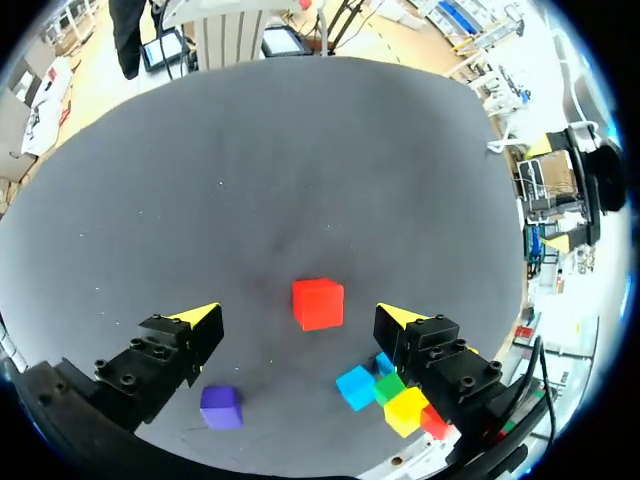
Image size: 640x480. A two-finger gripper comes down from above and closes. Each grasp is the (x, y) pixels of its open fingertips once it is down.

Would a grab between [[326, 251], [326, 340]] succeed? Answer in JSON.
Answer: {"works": true}

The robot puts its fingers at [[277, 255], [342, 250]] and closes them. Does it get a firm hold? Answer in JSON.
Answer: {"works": false, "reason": "misses"}

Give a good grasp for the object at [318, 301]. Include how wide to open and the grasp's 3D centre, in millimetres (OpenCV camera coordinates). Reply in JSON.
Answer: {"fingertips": [[265, 295], [354, 291]], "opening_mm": 72, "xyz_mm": [4, 46, 156]}

